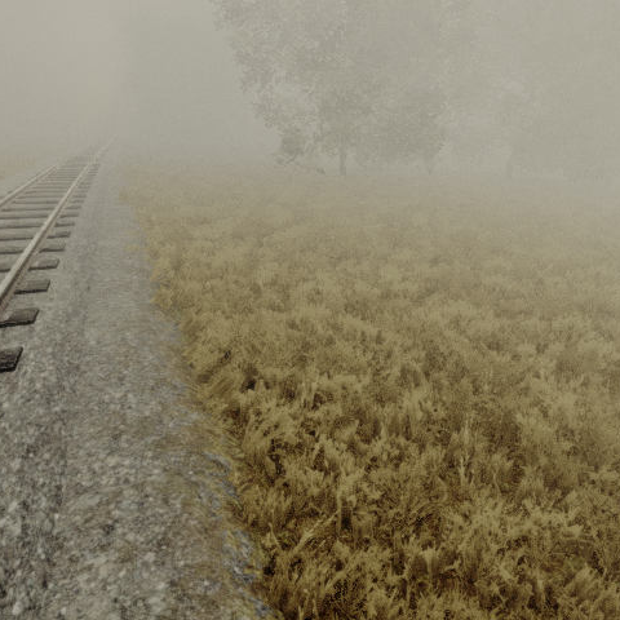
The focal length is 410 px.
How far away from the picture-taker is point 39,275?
7287 mm

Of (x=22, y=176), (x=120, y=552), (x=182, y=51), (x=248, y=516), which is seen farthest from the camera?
(x=182, y=51)

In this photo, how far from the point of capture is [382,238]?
11.5m

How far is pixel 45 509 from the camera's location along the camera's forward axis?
10.3ft

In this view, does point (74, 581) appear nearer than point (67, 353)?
Yes

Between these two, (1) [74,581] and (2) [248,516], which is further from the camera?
(2) [248,516]

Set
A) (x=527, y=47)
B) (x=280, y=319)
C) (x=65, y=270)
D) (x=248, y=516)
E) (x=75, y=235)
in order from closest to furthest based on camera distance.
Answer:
(x=248, y=516)
(x=280, y=319)
(x=65, y=270)
(x=75, y=235)
(x=527, y=47)

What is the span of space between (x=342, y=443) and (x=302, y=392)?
84 cm

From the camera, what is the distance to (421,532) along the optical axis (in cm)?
368

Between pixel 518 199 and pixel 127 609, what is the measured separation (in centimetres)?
2406

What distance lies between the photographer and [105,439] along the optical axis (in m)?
3.87

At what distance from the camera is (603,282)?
330 inches

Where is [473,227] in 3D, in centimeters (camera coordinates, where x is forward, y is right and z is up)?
(1350, 548, 277)

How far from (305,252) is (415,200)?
409 inches

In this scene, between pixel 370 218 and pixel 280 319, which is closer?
pixel 280 319

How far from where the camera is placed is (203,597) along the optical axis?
2.68 m

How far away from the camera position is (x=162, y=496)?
3.34 meters

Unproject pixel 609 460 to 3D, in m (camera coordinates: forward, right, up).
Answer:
(3.95, 2.89, -1.44)

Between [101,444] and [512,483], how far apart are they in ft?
13.0

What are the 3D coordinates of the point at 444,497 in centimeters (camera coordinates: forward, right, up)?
(336, 109, -150)

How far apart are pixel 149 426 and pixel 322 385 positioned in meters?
1.89

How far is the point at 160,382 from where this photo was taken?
480cm
